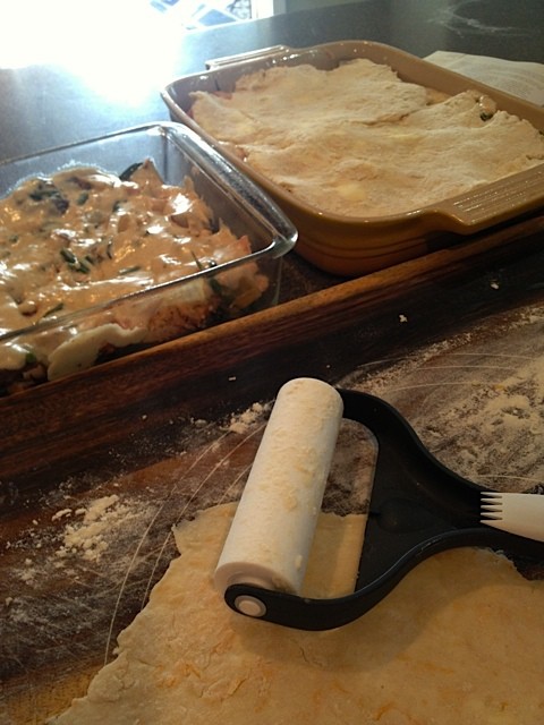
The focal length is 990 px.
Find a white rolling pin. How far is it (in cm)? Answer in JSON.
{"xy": [282, 493], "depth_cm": 44.4}
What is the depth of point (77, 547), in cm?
47.9
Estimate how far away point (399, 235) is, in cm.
58.2
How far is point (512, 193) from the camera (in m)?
0.575
